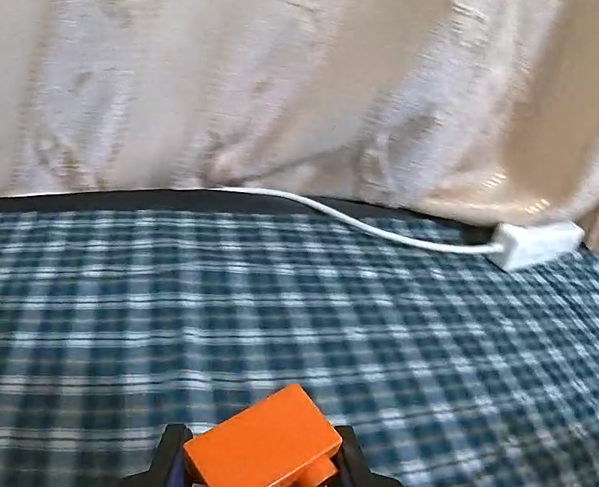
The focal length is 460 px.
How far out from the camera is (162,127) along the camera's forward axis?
0.43 m

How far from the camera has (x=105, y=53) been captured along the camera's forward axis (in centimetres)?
37.1

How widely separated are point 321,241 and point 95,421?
276 millimetres

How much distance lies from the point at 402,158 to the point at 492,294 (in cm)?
15.9

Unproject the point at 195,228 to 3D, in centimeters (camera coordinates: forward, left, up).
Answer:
(42.0, 9.5, 1.5)

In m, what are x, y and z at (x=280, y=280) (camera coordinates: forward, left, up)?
(0.372, 0.015, -0.030)

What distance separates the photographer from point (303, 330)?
1.060 feet

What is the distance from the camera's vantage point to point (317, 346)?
31.1cm

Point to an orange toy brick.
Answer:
(263, 469)

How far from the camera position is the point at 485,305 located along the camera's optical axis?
0.41 metres

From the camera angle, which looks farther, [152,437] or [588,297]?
[588,297]

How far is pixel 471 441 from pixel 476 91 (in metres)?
0.32

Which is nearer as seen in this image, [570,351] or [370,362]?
[370,362]

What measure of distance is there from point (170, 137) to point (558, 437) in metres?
0.42

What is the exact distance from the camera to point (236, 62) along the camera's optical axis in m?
0.41

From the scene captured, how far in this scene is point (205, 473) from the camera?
8.9 cm

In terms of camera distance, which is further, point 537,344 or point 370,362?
point 537,344

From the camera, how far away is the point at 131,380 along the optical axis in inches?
9.87
